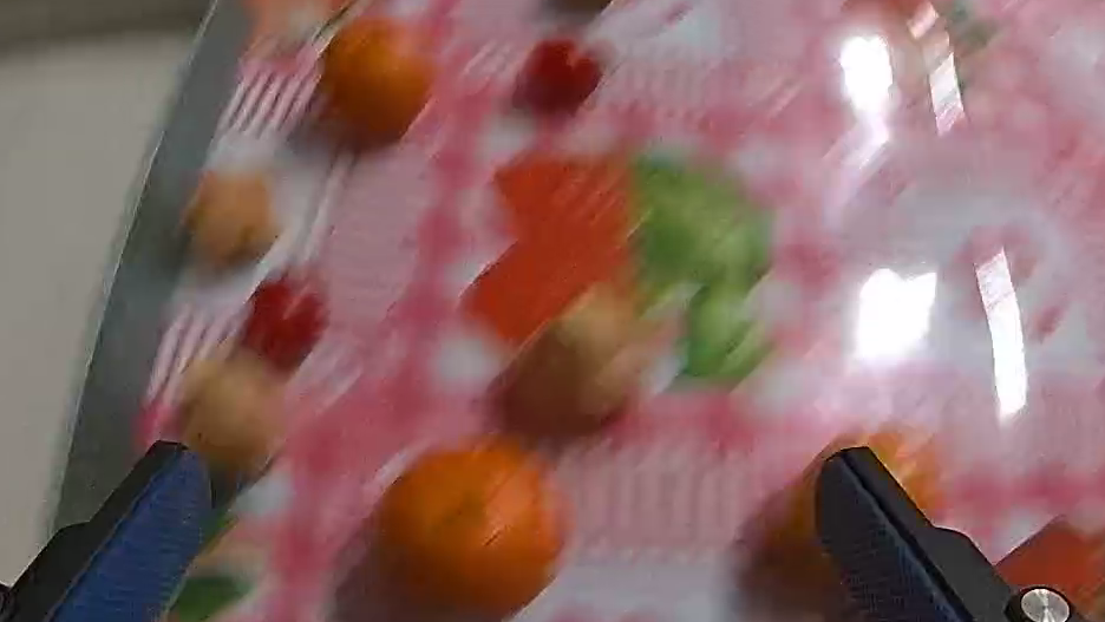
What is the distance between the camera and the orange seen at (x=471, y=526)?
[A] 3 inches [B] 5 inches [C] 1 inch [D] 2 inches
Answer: [B] 5 inches
